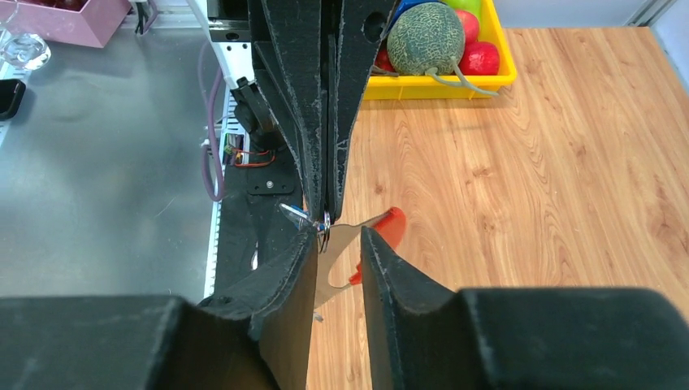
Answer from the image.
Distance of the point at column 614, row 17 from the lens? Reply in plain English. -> The camera is separated from the point at column 614, row 17 by 28.8 inches.
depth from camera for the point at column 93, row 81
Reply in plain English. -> Along the camera's viewing axis, the point at column 93, row 81 is 23.5 inches out.
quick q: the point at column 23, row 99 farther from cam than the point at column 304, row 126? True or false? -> true
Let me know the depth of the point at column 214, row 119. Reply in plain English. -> The z-distance from the camera to the point at column 214, row 119 is 22.7 inches.
